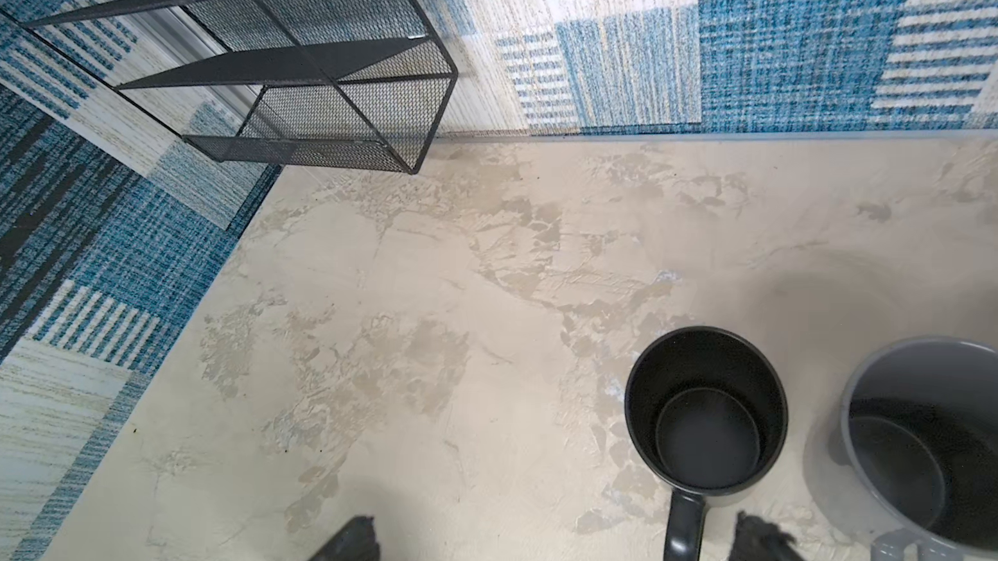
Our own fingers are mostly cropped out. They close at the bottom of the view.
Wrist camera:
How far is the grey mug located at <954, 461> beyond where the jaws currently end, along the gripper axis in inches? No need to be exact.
About 5 in.

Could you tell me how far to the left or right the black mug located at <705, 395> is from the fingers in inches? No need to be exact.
4 in to the right.

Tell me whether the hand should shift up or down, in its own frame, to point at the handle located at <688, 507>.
Down.

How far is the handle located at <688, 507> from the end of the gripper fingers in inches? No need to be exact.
About 6 in.

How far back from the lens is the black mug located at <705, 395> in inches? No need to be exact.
About 12 in.

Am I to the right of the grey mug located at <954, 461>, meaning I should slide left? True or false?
False.

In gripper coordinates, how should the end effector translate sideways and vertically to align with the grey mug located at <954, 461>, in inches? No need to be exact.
9 in to the right and 4 in down.

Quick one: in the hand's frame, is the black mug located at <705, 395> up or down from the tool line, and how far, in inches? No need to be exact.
4 in down.

